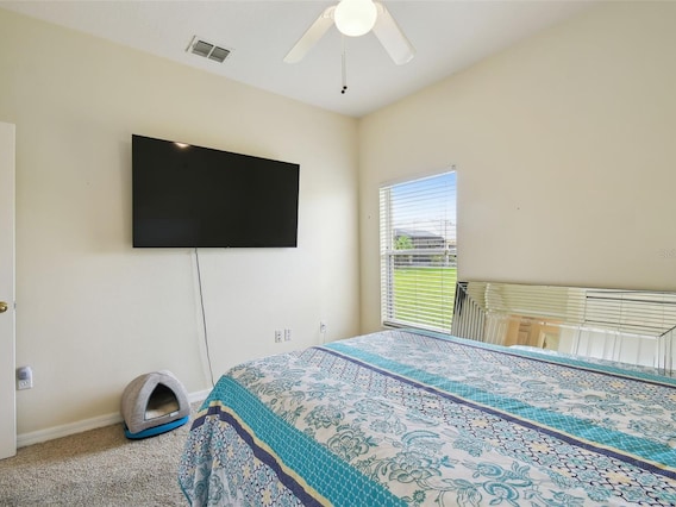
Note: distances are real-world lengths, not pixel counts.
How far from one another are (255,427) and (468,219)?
2.34 m

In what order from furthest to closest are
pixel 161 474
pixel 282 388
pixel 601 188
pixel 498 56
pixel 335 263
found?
pixel 335 263, pixel 498 56, pixel 601 188, pixel 161 474, pixel 282 388

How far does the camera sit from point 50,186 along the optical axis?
2162mm

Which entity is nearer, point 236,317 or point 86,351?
point 86,351

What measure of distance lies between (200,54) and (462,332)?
294 centimetres

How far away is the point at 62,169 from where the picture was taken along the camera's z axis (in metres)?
2.20

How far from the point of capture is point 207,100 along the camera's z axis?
2812 mm

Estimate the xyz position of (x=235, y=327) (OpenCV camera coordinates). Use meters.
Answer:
(-0.89, 0.64, 2.93)

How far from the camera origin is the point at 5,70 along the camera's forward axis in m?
2.04

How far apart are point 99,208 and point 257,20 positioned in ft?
5.47

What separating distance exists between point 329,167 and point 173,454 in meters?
2.77

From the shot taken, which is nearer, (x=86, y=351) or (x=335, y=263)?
(x=86, y=351)

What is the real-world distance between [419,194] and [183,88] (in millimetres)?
2208

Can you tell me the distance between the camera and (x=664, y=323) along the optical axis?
1894mm

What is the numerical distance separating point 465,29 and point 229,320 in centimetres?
280

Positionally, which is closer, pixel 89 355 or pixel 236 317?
pixel 89 355

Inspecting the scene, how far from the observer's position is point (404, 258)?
3445mm

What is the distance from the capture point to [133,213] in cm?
236

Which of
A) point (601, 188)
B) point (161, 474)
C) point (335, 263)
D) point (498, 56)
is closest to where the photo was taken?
point (161, 474)

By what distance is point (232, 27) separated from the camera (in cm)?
227

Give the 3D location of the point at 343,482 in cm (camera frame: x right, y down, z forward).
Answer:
(1, 54, 82)

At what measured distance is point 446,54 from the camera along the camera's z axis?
2640 mm

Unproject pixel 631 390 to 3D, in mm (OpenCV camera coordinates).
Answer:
(1076, 506, 1323)
